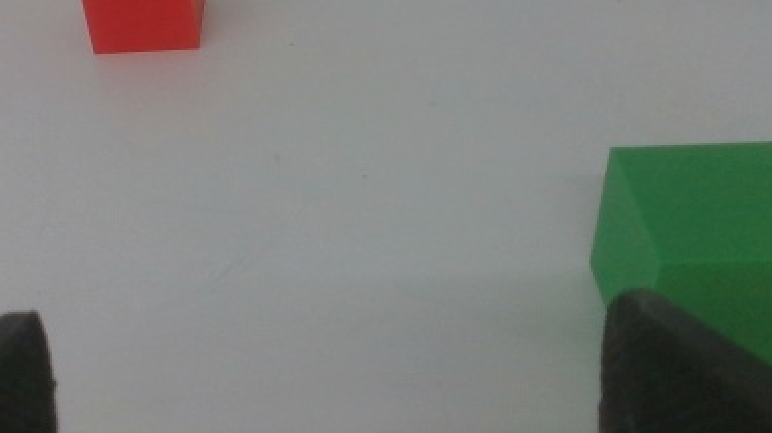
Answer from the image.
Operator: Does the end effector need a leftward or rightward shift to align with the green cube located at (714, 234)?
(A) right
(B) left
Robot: A
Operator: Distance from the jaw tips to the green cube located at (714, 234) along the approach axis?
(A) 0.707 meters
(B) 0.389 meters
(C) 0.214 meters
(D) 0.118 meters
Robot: D
